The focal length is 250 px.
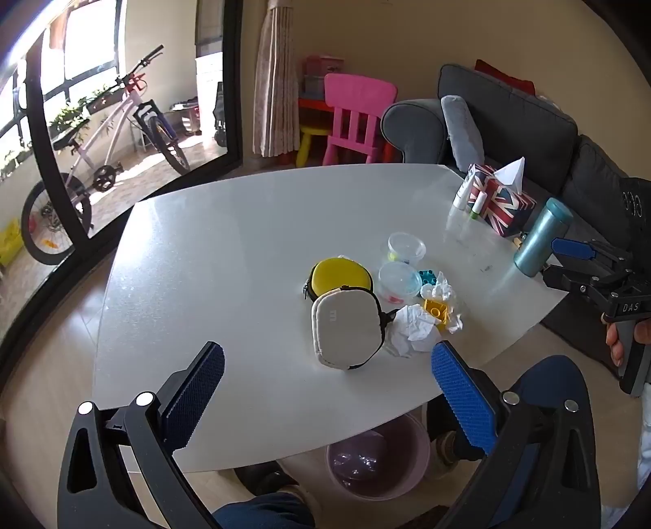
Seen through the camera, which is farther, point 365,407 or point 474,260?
point 474,260

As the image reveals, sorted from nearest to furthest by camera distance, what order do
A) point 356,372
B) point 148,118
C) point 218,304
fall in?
1. point 356,372
2. point 218,304
3. point 148,118

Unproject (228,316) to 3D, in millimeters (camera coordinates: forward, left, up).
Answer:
(288, 124, -50)

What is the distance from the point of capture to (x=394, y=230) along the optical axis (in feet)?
1.404

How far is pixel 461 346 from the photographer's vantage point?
11.25 inches

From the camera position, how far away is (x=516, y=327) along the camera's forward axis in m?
0.309

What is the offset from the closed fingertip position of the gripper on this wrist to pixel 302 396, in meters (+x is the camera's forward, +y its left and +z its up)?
(0.105, 0.027, -0.089)

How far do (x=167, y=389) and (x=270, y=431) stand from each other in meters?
0.178

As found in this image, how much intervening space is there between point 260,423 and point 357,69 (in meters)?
1.841

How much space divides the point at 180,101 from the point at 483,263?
2.789 m

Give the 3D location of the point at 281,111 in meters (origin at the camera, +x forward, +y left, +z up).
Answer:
(1.151, 0.262, 0.913)

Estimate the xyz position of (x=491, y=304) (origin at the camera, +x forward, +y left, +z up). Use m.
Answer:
(0.334, -0.257, -0.046)

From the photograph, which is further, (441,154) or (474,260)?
(441,154)

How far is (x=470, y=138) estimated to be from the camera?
616 mm

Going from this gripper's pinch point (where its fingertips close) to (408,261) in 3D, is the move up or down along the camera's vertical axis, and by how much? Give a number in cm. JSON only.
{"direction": "up", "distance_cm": 5.7}

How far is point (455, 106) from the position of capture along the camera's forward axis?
0.563m

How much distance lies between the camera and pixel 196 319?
0.280 metres

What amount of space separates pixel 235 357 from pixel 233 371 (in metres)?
0.017

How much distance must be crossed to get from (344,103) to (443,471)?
4.919 ft

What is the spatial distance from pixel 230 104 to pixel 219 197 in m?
1.155

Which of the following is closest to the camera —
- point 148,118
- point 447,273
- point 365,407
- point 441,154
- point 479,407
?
point 479,407

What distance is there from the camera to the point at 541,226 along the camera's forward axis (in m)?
0.327

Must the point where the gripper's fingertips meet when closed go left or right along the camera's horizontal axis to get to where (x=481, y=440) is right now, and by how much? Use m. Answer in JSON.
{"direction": "right", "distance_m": 0.050}

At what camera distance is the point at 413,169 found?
2.067ft

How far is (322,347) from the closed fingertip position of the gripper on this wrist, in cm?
11.7

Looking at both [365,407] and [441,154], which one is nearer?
[365,407]

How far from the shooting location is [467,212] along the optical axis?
19.94 inches
